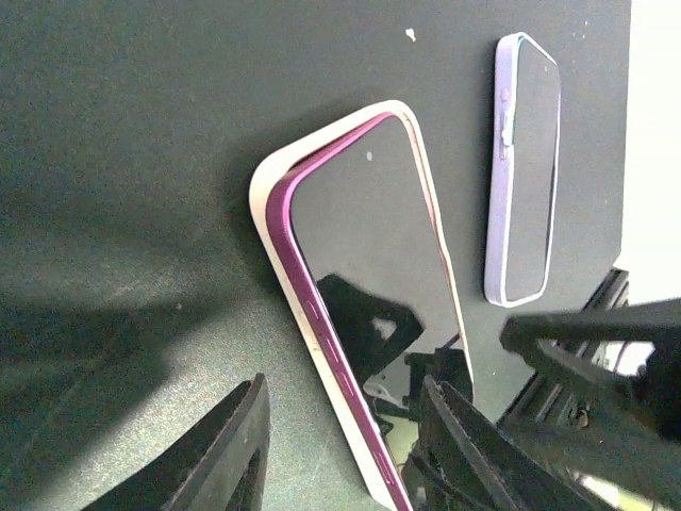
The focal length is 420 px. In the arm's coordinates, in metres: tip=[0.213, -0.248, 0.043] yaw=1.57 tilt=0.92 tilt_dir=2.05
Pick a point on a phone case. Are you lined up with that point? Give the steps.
Phone case: pixel (509, 45)
Spot straight below the gripper: (248, 368)
Offset right in the image ≈ 0.156 m
Offset up in the image ≈ 0.137 m
Image right, in the arm's axes = (cos(yaw), sin(yaw)) = (cos(1.57), sin(1.57)) = (0.001, 1.000)
Image up, in the arm's axes = (-sin(yaw), cos(yaw)) = (-1.000, 0.001)
Move = offset right · image right + offset up · image up = 0.156 · (0.001, 1.000) + 0.137 · (-1.000, 0.001) = (-0.137, 0.156) m
Target = tip + move = (0.213, -0.248) + (-0.137, 0.156) = (0.076, -0.092) m
Length of the move = √((-0.137)² + 0.156²) = 0.208 m
Lined up (within 0.02 m)? 0.208 ≥ 0.02, so no
